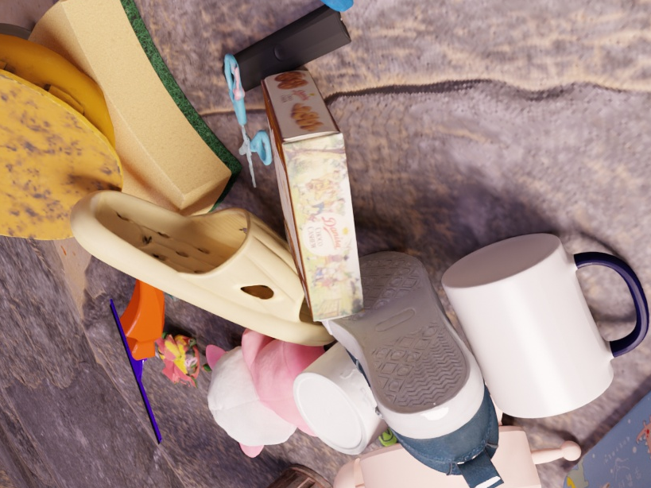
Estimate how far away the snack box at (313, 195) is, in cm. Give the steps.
Edge pixels: (295, 69), (335, 319)
True span parallel to the image plane ≈ 19.3 cm
Span in the image = √((335 − 295)² + (319 − 69)²) = 253 px
Focal length ≈ 730 px
Distance = focal length × true span ÷ span in the image = 730 × 19.3 ÷ 253 = 55.7 cm
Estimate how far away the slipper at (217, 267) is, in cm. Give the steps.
Edge pixels: (70, 224), (333, 338)
True span parallel to the image plane ≈ 25.1 cm
Span in the image = √((333 − 70)² + (338 − 224)²) = 287 px
Distance = focal length × true span ÷ span in the image = 730 × 25.1 ÷ 287 = 63.8 cm
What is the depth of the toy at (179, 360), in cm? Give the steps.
Edge pixels: (162, 369), (211, 369)
True span parallel to the image plane ≈ 6.4 cm
Span in the image = 211 − 162 = 49 px
Distance = focal length × true span ÷ span in the image = 730 × 6.4 ÷ 49 = 95.3 cm
